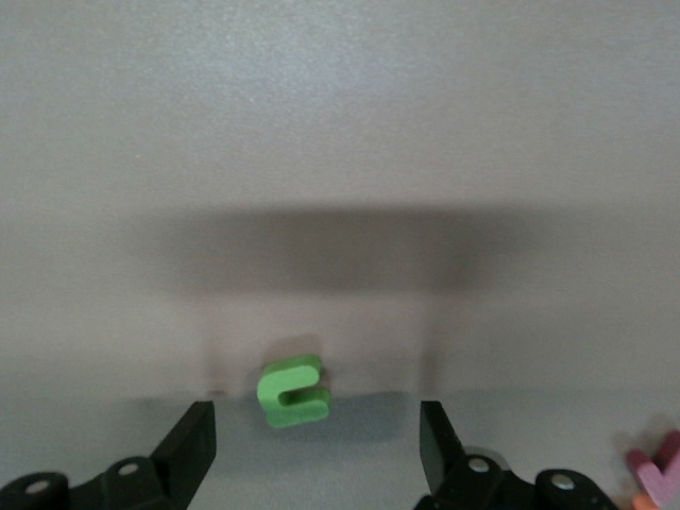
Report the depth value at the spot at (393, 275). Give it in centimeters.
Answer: 14.6 centimeters
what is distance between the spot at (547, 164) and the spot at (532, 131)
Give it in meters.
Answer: 0.012 meters
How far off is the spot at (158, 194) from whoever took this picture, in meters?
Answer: 0.137 meters
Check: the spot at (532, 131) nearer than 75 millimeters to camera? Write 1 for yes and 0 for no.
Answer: 0
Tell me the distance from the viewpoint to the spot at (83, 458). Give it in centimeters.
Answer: 16.5 centimeters
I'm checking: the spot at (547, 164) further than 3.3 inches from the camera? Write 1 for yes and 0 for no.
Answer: 1
